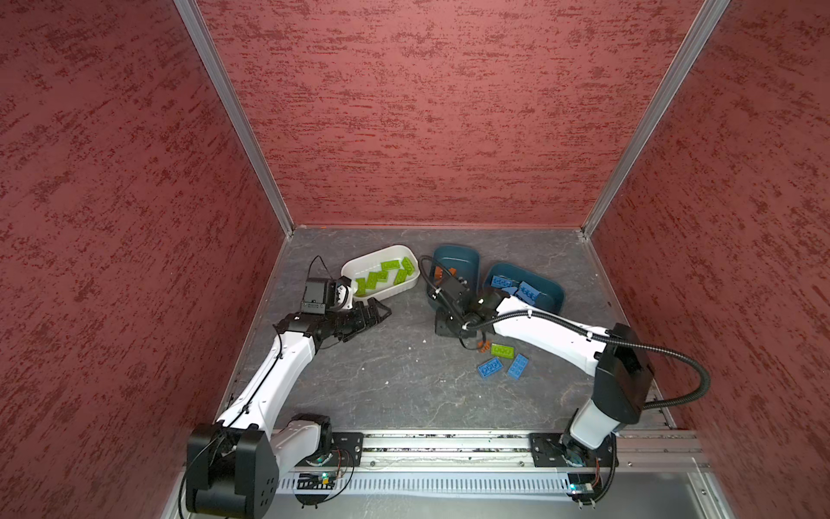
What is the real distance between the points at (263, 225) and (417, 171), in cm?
57.5
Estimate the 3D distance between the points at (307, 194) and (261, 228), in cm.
20.1
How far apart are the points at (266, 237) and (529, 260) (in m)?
0.956
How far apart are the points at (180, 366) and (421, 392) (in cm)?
57.8
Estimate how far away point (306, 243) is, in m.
1.193
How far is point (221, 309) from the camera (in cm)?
86.6
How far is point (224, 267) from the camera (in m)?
0.879
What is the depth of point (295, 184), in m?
1.126
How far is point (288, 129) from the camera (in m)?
0.969
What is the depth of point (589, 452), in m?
0.638
